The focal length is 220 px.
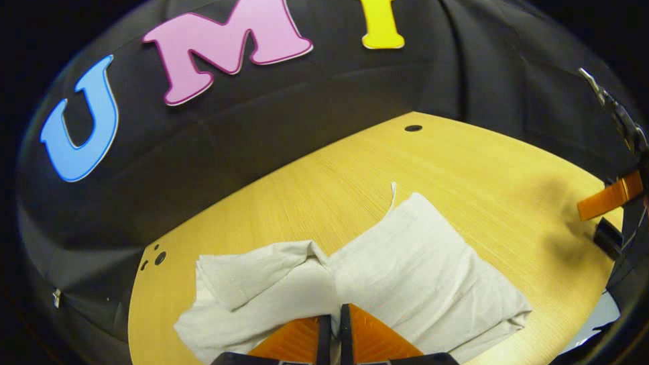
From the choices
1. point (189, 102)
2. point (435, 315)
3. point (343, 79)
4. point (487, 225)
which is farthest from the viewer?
point (343, 79)

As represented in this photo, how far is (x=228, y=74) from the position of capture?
0.366 metres

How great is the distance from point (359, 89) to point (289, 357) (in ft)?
2.007

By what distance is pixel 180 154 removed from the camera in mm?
426

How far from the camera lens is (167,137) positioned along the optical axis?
0.386 meters

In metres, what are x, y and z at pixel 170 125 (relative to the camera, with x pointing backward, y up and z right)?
(-0.373, 0.156, -0.341)

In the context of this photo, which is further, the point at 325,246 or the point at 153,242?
the point at 153,242

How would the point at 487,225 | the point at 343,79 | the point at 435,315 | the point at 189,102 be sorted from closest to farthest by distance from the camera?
the point at 435,315 → the point at 487,225 → the point at 189,102 → the point at 343,79

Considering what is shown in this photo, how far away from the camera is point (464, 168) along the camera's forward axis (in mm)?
343

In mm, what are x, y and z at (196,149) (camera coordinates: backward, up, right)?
(-440, 96, -301)

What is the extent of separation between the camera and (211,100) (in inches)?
15.22

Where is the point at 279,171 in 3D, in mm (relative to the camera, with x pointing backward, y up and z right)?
(-566, 35, -121)

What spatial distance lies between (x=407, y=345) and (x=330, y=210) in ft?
0.993

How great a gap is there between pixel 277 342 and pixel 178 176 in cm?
52.5

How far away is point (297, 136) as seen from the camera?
0.533 m

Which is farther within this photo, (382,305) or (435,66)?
(435,66)

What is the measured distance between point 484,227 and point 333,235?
219 mm

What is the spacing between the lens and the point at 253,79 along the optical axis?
39.3 cm

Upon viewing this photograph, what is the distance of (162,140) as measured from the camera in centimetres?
38.2

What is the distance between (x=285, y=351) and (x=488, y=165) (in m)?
0.445

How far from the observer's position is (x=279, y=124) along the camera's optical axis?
488mm

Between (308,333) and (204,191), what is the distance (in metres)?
0.530

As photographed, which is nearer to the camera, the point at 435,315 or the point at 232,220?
the point at 435,315
